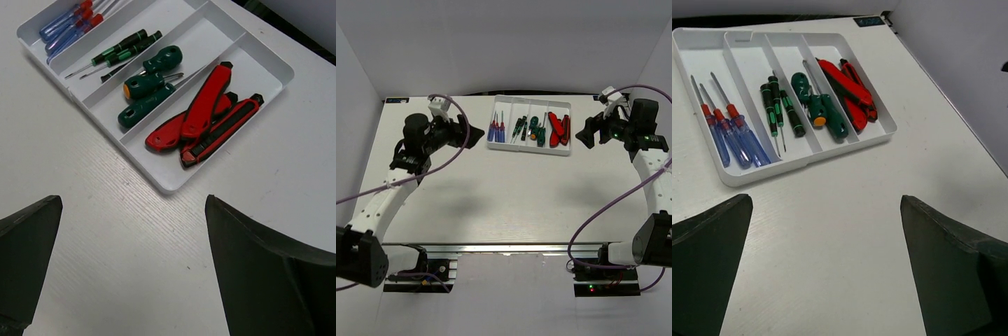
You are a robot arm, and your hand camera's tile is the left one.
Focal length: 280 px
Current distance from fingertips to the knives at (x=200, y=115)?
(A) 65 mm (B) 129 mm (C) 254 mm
C
